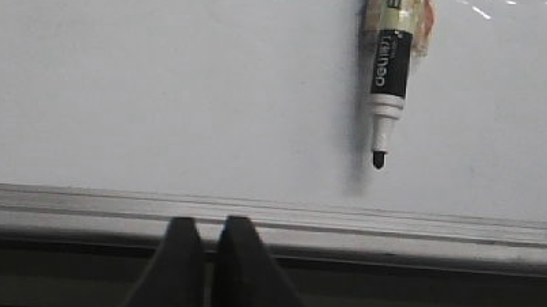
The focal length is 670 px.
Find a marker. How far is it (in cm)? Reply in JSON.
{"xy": [399, 12], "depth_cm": 28.2}
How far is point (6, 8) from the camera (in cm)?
29.6
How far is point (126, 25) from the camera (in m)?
0.299
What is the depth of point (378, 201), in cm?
28.8
